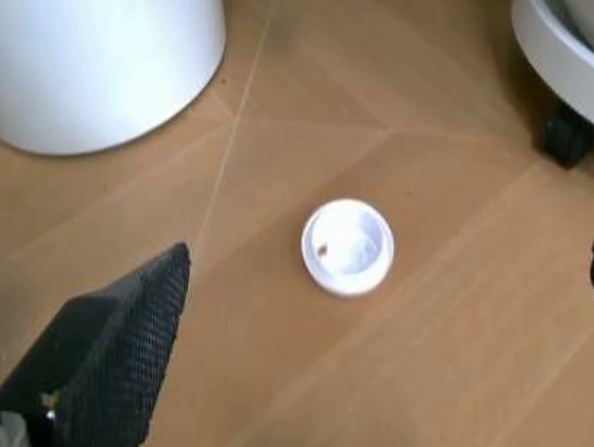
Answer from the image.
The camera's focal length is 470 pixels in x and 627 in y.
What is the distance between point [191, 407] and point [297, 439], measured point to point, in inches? Just about 4 in.
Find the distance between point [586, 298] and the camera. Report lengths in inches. The depth is 17 in.
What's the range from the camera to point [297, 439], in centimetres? I'd estimate 39 cm.
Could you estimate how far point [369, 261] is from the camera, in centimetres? 47 cm from the camera.
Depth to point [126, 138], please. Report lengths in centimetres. It's roughly 60 cm from the lens.
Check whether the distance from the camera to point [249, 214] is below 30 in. yep
